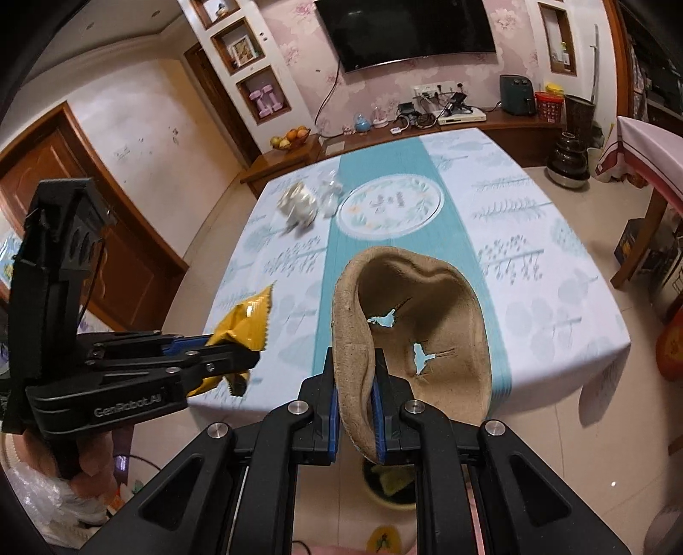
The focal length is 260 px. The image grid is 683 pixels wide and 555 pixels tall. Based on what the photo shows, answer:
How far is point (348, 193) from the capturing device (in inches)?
24.02

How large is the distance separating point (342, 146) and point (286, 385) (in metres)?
1.85

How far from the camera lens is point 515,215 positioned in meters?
0.40

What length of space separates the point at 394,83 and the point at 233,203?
82.01 inches

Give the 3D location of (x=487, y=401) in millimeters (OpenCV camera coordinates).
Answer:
(75, 61, 121)

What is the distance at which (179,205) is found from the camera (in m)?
2.29

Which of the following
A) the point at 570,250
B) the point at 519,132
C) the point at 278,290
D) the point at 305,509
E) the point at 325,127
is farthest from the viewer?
the point at 325,127

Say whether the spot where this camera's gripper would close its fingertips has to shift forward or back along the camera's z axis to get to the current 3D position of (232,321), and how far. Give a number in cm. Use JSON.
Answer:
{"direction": "forward", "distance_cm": 5.0}

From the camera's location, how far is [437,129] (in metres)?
1.51

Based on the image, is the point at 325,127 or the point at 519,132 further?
the point at 325,127

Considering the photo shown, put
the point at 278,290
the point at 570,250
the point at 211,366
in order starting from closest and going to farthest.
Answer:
the point at 211,366 → the point at 570,250 → the point at 278,290

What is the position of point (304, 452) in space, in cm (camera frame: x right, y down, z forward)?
(-1.3, 4.5, 6.2)

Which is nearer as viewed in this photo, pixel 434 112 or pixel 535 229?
pixel 535 229

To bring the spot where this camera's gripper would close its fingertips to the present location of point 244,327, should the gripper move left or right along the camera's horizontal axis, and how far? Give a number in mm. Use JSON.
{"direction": "left", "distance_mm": 76}

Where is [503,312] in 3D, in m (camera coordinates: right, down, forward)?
(0.197, 0.028, 0.299)

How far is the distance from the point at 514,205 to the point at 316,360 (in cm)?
44.7

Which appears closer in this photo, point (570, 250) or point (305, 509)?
point (570, 250)

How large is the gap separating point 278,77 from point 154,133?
5.209 feet

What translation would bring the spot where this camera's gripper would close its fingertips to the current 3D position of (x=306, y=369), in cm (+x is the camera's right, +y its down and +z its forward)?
(-6.3, 7.2, 22.0)

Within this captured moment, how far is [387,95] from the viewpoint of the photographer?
167.3cm

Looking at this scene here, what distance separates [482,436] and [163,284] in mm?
2723

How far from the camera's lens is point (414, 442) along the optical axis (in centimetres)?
6.4

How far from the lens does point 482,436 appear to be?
6.1 centimetres

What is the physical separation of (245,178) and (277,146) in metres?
0.34

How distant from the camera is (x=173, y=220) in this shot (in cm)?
223.2

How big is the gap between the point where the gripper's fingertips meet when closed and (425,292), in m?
0.06

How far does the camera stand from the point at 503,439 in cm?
5.7
